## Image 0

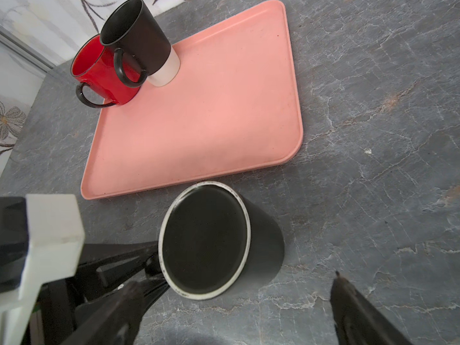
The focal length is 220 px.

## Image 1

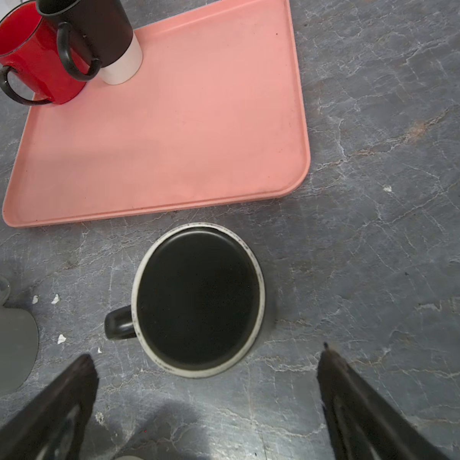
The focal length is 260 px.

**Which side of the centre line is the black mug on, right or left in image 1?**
left

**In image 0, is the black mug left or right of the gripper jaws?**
left

